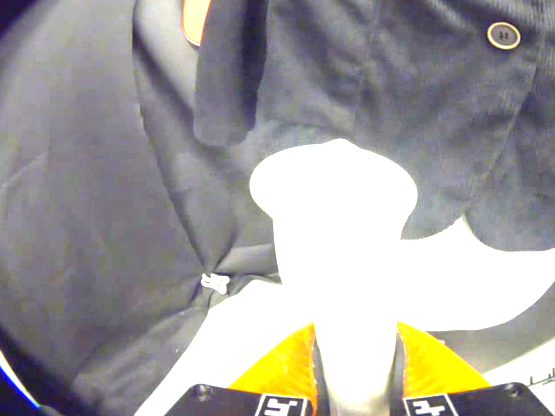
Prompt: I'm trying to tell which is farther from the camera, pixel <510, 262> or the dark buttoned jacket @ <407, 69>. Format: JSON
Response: {"result": "pixel <510, 262>"}

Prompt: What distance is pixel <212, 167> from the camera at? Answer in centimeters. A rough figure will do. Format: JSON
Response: {"result_cm": 88}

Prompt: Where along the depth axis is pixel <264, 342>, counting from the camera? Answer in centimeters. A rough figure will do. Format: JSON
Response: {"result_cm": 107}

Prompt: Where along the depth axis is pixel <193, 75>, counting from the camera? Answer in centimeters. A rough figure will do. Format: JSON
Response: {"result_cm": 67}

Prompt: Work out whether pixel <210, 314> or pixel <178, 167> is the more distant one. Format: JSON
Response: {"result": "pixel <210, 314>"}

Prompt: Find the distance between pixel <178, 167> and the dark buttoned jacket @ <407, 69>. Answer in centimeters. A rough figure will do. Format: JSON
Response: {"result_cm": 83}

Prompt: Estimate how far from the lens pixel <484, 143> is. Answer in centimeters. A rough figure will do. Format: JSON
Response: {"result_cm": 15}

